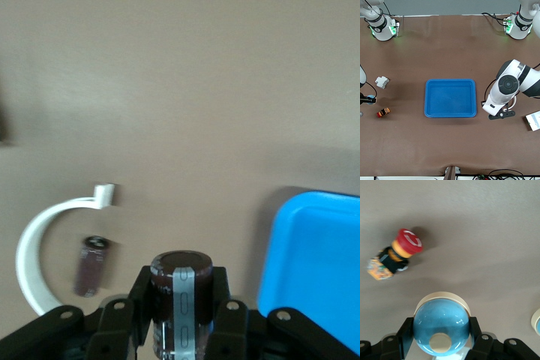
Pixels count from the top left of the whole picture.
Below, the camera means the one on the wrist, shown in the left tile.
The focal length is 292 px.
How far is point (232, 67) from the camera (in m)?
0.29
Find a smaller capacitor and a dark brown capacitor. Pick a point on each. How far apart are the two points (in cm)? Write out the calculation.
Smaller capacitor: pixel (91, 266), depth: about 31.3 cm
Dark brown capacitor: pixel (180, 289), depth: about 12.9 cm
Difference across the image: about 11.7 cm
Depth difference = 31.3 - 12.9 = 18.4 cm
Distance = sqrt(difference across the image^2 + depth difference^2) = sqrt(11.7^2 + 18.4^2) = 21.8 cm
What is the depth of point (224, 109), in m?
0.30
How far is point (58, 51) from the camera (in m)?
0.30
